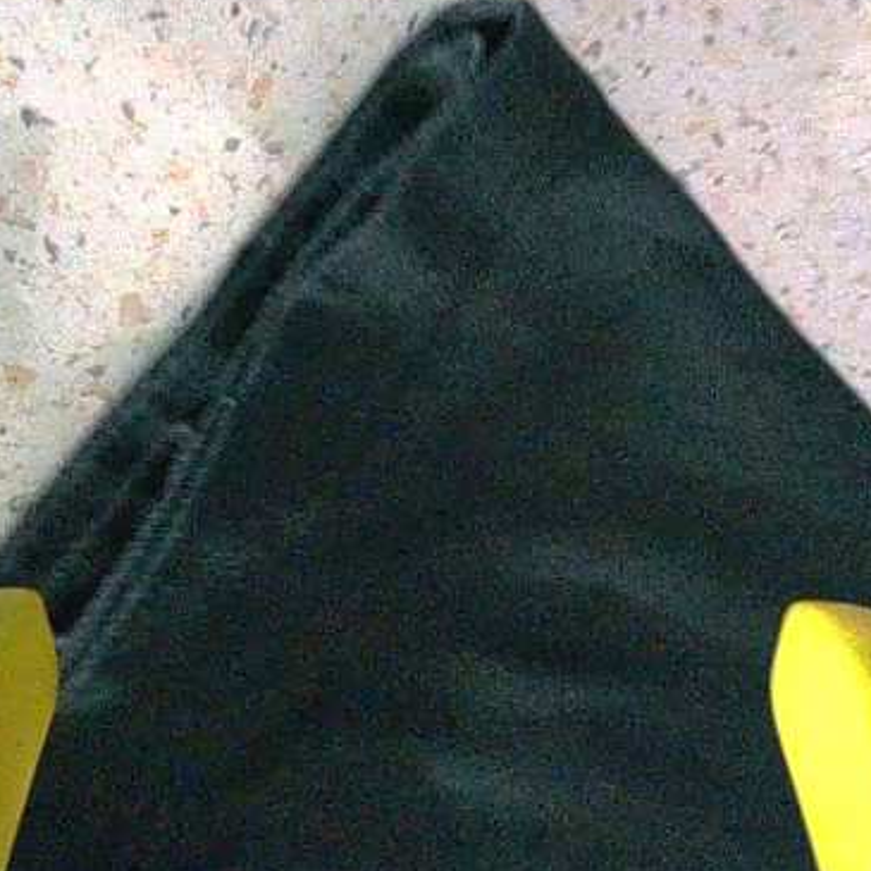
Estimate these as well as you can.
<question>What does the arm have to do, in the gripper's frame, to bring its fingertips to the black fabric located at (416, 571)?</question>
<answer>1 mm right, then 37 mm down, then 51 mm forward</answer>
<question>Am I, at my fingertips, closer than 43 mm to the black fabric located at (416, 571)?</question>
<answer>No</answer>
